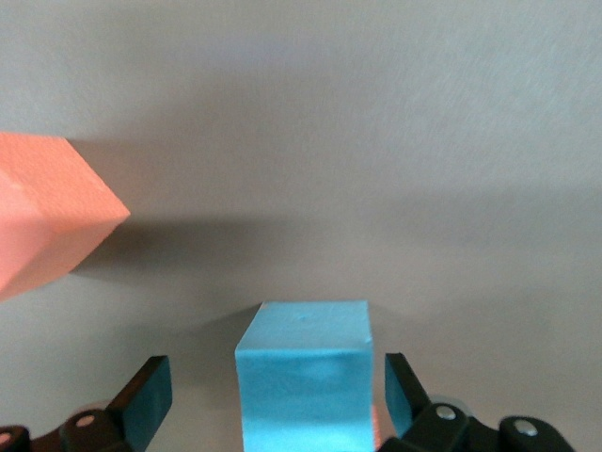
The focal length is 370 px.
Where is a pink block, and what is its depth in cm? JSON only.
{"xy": [59, 209], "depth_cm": 17.4}
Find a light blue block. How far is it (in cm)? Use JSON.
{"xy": [304, 352], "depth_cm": 15.9}
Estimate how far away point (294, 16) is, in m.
0.191
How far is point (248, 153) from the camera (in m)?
0.207
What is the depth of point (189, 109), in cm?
20.6
